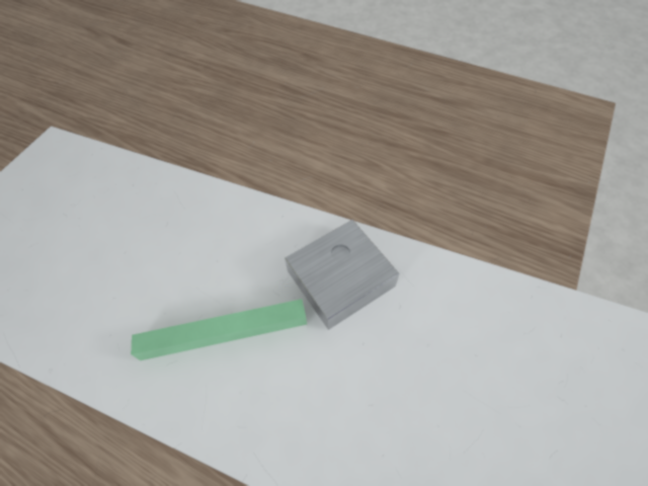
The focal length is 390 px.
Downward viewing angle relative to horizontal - 58°
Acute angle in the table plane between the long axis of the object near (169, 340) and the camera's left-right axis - 12°
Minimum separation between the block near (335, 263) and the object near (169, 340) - 0.006 meters
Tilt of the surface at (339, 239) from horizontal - 1°
